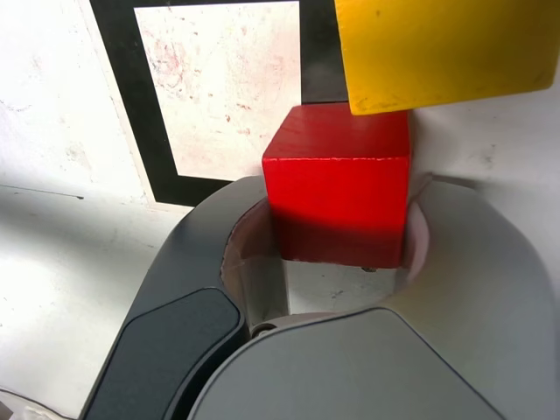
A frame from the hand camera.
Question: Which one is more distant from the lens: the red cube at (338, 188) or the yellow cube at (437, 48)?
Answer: The red cube.

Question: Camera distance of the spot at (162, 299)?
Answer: 75 millimetres.

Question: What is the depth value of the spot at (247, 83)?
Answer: 128 millimetres.

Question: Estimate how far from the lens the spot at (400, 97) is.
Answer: 78 millimetres.

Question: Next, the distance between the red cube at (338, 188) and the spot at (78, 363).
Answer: 396 millimetres.

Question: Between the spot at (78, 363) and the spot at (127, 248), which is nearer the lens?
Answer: The spot at (127, 248).

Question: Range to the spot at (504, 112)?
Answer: 109 millimetres.

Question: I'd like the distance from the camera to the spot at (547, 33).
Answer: 64 millimetres.

